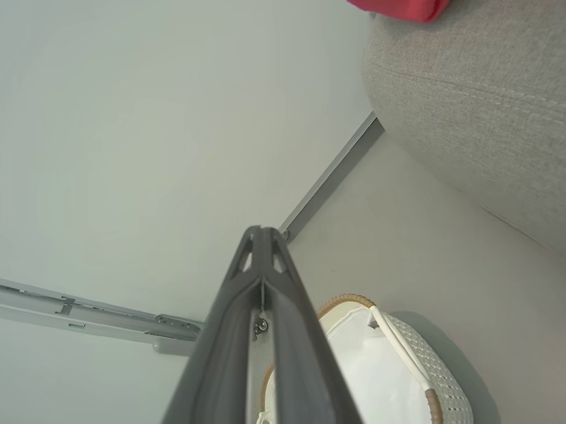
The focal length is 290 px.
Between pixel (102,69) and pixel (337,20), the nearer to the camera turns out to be pixel (102,69).
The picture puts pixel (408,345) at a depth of 0.343 meters.
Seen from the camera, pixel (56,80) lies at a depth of 0.456 meters.
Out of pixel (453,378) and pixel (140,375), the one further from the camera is pixel (140,375).
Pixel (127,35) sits 0.458 meters from the camera.
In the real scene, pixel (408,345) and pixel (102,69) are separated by 0.628 meters, point to point.
